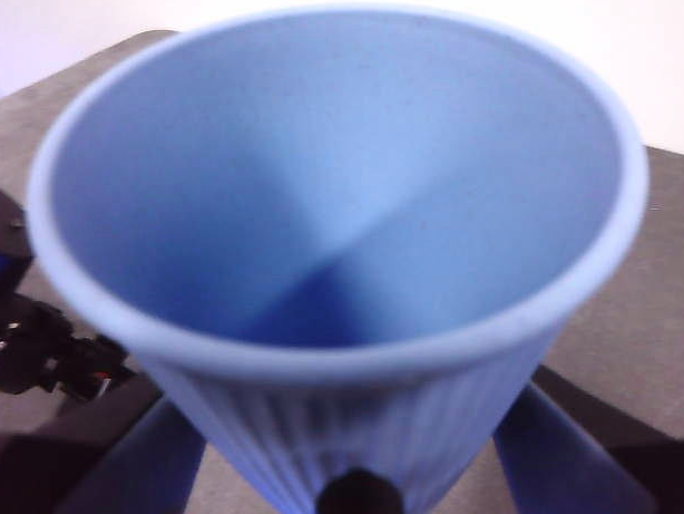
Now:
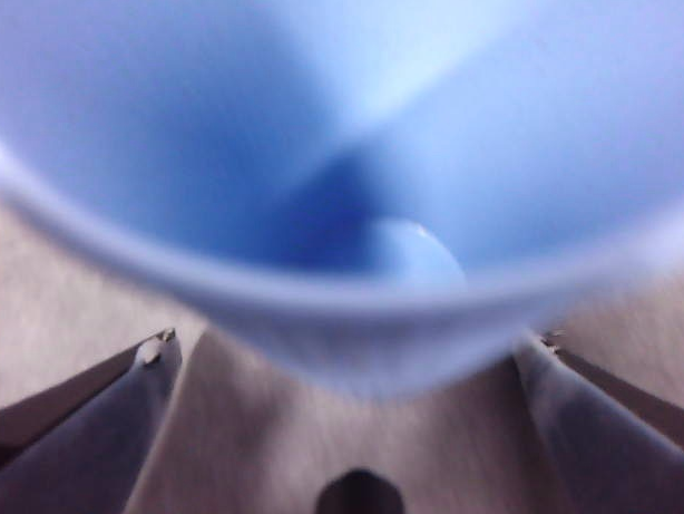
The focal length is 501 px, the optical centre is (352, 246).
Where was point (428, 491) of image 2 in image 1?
on the gripper
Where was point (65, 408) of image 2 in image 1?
on the gripper
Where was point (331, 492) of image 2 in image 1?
on the gripper
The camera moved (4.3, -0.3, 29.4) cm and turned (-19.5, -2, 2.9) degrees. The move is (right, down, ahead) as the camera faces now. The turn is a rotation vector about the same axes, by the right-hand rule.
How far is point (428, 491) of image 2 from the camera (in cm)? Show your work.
Match in image 1: it moves with the camera, so can't triangulate
Depth by eye ~ 7.4 cm
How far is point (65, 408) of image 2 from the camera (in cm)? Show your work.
Match in image 1: it moves with the camera, so can't triangulate
Depth by eye ~ 8.3 cm
